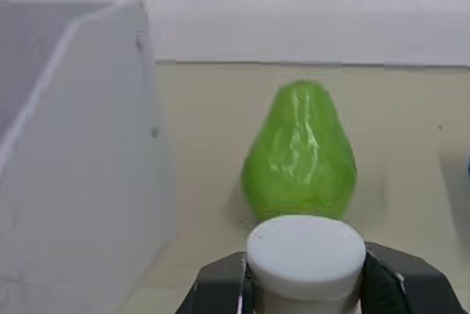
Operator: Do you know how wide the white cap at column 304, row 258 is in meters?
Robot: about 0.021 metres
